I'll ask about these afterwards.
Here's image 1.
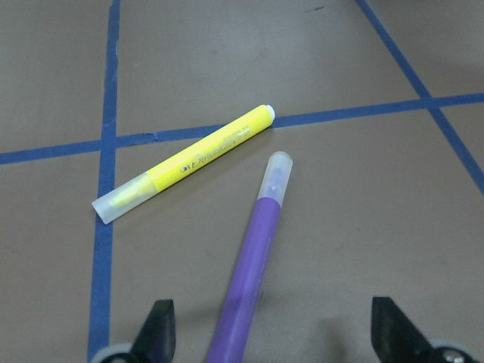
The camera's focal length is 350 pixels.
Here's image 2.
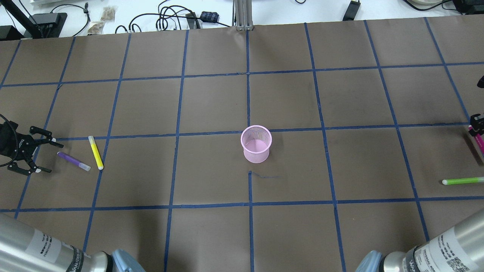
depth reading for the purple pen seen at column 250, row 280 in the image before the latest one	7.0 inches
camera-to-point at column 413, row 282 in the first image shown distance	7.3 inches
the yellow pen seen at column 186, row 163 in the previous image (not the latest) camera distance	8.5 inches
